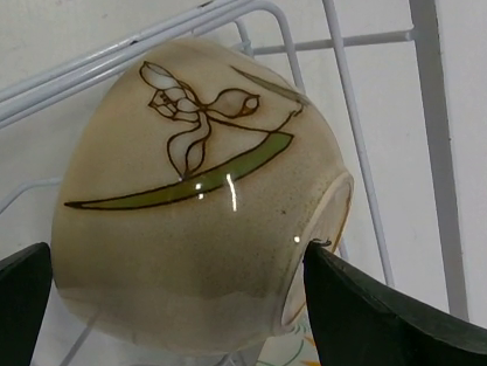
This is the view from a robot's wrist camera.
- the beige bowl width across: 7 cm
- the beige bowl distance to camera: 12 cm
